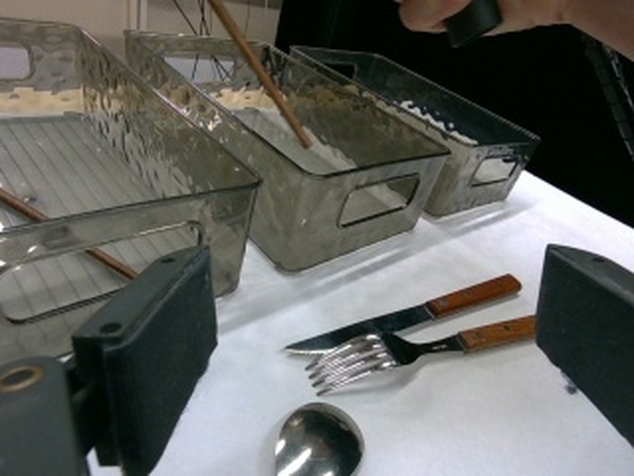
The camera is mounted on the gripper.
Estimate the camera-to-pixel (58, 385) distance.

That's 0.060m.

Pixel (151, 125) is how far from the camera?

Approximately 0.299m.

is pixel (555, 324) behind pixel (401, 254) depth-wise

No.

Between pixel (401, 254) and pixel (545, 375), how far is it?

Straight line: 0.132m.

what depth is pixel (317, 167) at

Somewhere near 0.426m.

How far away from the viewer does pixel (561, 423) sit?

Estimated at 0.237m.

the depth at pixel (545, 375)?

I'd say 0.266m.

